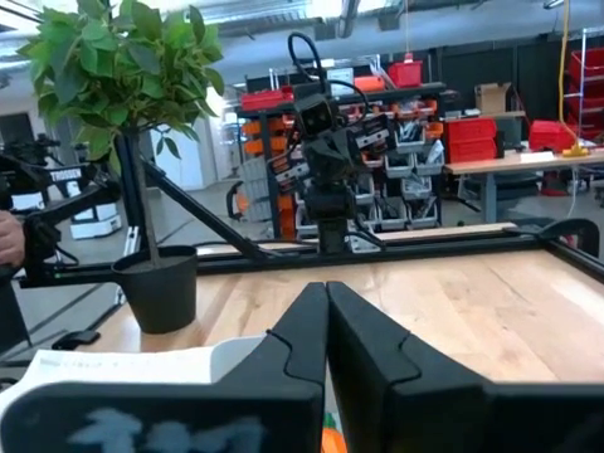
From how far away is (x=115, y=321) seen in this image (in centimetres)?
57.7

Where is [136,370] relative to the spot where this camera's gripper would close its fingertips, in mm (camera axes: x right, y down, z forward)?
(-184, 137, 320)

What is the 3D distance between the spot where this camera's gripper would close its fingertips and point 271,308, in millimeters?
474

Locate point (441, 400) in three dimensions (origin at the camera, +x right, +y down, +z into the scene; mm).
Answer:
(15, 19, 44)

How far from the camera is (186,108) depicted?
48.0 cm

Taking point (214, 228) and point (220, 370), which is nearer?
point (220, 370)

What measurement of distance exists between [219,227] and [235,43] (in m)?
3.968

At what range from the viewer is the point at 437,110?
204.8 cm

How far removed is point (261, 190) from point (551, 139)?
1.726 m

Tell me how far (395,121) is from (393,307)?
1.672m

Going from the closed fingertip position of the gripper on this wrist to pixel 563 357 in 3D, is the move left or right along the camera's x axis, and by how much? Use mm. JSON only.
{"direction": "right", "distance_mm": 250}

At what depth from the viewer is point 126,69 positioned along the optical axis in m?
0.410

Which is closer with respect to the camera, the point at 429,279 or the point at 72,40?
the point at 72,40

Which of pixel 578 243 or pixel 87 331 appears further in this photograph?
pixel 578 243

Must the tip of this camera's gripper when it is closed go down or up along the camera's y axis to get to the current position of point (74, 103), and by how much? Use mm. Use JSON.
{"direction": "up", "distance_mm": 150}

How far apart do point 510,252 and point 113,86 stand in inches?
24.89

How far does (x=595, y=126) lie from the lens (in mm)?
3356

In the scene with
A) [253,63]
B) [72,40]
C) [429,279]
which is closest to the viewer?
[72,40]

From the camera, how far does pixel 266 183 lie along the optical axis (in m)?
2.767

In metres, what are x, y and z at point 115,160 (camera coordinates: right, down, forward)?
(-0.240, -0.085, 0.509)

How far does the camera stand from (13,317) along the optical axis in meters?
2.077

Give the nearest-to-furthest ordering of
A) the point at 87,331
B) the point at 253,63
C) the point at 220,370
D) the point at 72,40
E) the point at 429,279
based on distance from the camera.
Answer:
the point at 220,370, the point at 72,40, the point at 87,331, the point at 429,279, the point at 253,63

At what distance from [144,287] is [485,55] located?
3.835 meters

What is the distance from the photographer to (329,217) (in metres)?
0.719

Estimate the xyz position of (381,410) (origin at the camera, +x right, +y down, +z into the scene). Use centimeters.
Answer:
(1.2, 2.8, 6.1)

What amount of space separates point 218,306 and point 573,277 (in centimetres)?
50.0

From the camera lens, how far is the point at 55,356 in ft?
1.484
